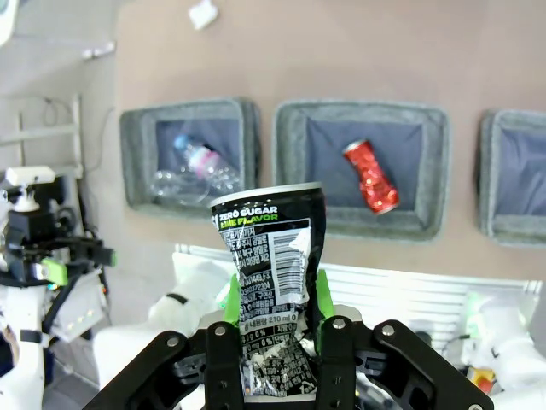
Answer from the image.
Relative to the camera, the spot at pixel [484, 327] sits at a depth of 597 millimeters.
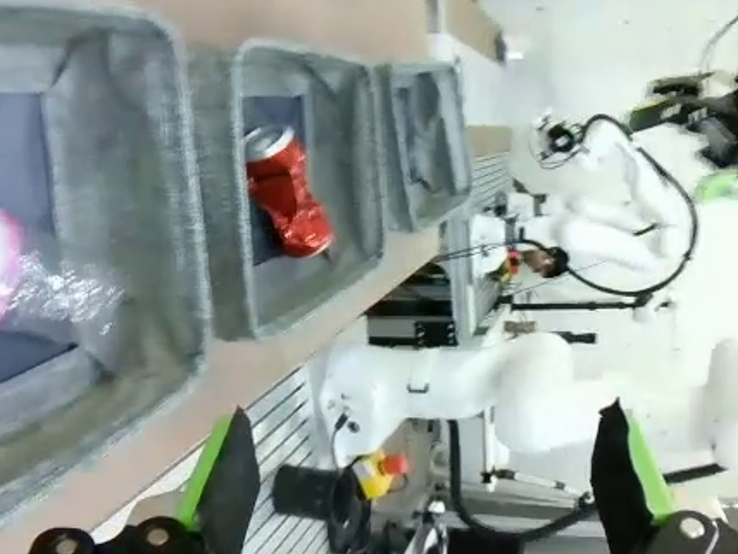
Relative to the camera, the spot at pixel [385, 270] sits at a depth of 906 millimeters.
